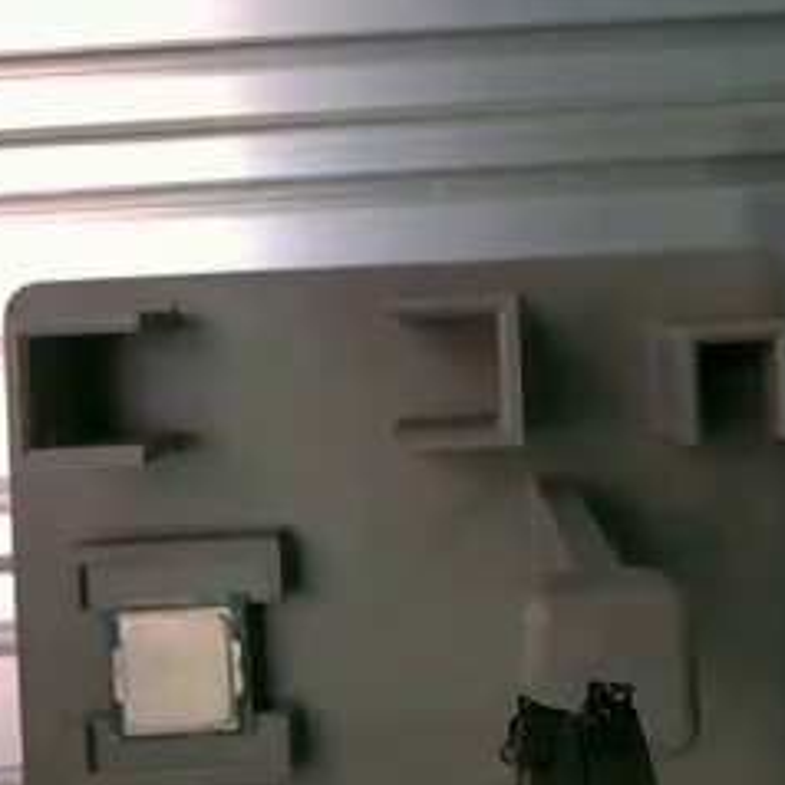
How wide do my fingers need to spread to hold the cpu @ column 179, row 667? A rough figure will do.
3 centimetres
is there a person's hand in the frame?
No, there's no hand in view.
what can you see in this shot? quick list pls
A grey fixture plate with raised holders, a square metal-topped chip, ridged metal behind the plate, and black gripper tips at the bottom edge.
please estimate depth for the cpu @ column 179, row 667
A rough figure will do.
34 centimetres
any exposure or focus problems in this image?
Yes, it's soft and a bit blurry overall, and the upper left is blown out by glare.
